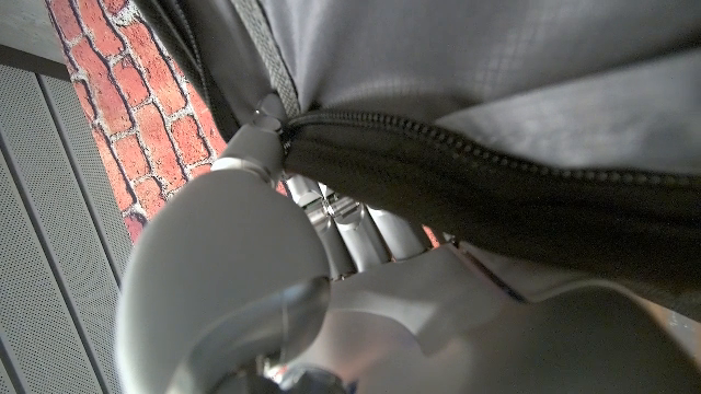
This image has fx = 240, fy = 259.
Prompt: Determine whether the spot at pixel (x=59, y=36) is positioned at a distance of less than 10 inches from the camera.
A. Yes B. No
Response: B. No

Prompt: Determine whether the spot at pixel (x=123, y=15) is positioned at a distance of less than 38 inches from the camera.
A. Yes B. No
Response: A. Yes

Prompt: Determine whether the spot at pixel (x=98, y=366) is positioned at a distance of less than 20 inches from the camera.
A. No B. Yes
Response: A. No

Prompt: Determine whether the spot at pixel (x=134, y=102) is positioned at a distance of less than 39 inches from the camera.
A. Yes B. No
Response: A. Yes

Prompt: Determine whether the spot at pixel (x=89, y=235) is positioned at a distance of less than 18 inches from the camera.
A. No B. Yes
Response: A. No

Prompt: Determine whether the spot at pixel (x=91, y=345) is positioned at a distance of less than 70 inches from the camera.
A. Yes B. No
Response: A. Yes

